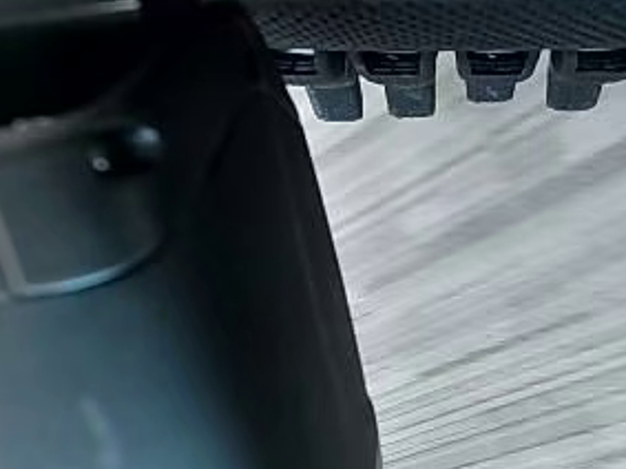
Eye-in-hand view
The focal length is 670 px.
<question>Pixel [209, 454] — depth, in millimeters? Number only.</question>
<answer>59</answer>
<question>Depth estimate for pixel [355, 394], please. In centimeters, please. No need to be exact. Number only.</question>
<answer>8</answer>
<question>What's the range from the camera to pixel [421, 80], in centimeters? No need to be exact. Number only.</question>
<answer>12</answer>
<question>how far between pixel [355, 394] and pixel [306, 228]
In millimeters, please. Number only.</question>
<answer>21</answer>
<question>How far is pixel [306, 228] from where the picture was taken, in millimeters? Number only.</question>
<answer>66</answer>
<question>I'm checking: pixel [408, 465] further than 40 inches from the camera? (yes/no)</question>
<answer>no</answer>
